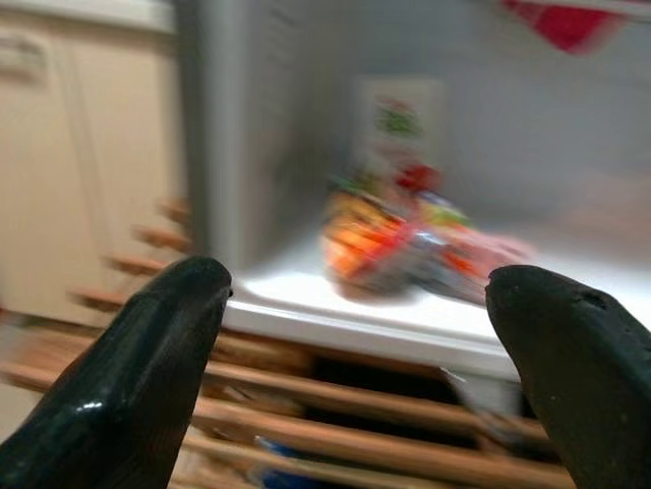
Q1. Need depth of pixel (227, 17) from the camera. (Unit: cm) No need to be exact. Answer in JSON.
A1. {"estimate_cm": 19}

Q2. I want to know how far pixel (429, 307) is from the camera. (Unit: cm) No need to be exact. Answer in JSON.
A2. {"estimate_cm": 28}

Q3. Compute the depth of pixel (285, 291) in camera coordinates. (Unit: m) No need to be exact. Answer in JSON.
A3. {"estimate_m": 0.28}

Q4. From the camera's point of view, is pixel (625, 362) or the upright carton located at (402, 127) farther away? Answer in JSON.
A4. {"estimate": "upright carton located at (402, 127)"}

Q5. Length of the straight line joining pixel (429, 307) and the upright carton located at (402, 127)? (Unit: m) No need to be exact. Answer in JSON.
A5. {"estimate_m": 0.15}

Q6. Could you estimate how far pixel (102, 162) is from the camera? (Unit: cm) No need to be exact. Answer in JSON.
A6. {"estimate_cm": 76}

